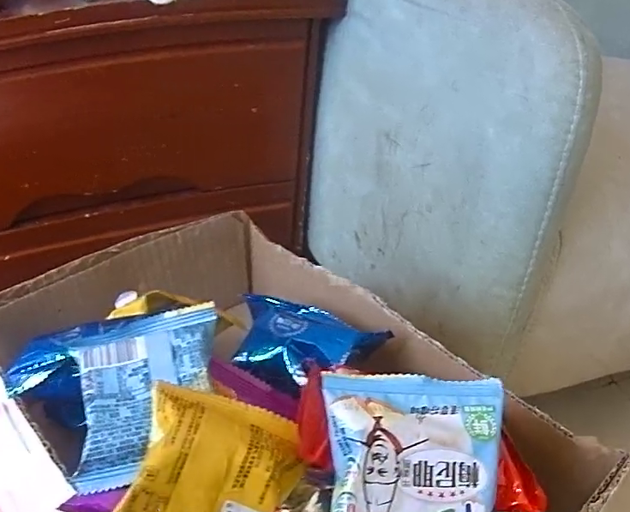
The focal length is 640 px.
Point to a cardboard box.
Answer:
[23, 327]

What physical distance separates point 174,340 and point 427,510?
0.13 m

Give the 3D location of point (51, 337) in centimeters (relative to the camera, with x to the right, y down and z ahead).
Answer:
(-13.0, 3.7, 29.5)

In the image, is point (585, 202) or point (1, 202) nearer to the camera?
point (585, 202)

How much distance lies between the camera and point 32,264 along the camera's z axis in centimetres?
63.5

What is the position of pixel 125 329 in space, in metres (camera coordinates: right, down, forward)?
(-0.085, 0.031, 0.276)

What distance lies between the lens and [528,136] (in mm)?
419

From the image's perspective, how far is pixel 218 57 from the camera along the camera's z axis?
23.66 inches

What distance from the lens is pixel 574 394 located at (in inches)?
33.32

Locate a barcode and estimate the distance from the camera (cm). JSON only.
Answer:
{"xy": [114, 355], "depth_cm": 26.1}

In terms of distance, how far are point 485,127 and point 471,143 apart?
0.80 inches

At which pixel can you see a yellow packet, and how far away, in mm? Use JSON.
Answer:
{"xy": [212, 507], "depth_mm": 210}

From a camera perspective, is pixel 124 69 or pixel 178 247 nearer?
pixel 178 247

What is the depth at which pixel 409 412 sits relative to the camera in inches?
9.01

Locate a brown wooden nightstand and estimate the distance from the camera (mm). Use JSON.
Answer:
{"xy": [83, 121], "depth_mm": 581}

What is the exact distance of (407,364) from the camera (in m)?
0.36

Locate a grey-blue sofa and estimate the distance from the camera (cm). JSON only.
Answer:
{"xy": [606, 189], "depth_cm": 55.0}

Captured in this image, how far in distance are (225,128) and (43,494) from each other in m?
0.44

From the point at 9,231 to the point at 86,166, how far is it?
0.344 ft

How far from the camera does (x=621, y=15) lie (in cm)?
114.1

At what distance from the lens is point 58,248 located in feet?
2.10

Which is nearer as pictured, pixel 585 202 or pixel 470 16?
pixel 470 16
